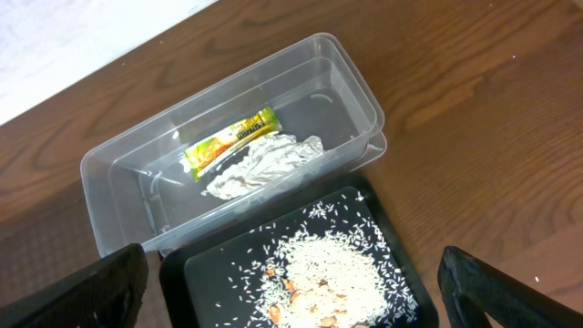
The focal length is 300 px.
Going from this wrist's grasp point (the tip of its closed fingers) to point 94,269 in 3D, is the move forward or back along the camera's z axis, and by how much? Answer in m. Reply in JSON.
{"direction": "back", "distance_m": 0.018}

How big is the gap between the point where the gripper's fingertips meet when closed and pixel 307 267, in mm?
274

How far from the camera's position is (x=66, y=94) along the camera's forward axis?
495 millimetres

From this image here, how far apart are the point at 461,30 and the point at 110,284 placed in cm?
48.0

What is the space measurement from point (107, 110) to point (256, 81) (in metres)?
0.283

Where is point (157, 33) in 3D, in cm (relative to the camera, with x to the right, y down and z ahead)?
(-22.1, -21.7, 49.1)

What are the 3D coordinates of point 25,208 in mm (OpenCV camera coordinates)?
(-406, 70, 450)

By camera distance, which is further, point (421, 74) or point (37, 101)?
point (37, 101)

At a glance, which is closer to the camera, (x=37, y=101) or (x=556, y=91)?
(x=556, y=91)

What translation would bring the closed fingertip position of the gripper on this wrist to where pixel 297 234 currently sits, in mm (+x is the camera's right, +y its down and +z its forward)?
(11, 54, 271)

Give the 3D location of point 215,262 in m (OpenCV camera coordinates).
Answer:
(-0.093, 0.127, 0.375)

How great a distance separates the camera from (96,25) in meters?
0.433

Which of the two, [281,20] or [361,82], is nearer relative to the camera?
[361,82]

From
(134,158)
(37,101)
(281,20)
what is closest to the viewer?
(134,158)

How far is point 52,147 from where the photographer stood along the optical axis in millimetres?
471

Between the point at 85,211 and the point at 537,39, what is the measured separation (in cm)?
66.4

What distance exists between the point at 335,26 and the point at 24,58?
458 mm

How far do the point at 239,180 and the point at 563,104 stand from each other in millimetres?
406

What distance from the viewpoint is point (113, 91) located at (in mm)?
479

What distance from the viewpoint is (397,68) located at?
1.320ft

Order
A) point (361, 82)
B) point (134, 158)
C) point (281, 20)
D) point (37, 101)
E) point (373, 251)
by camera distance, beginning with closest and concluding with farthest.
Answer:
point (361, 82) → point (373, 251) → point (134, 158) → point (281, 20) → point (37, 101)

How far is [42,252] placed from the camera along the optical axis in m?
0.424

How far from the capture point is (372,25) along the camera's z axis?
1.400ft

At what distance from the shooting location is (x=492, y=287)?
2.82 inches

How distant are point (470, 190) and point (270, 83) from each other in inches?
10.63

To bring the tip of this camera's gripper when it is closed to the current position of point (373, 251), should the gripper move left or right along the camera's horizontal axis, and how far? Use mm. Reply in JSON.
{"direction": "right", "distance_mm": 99}

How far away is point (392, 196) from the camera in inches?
14.16
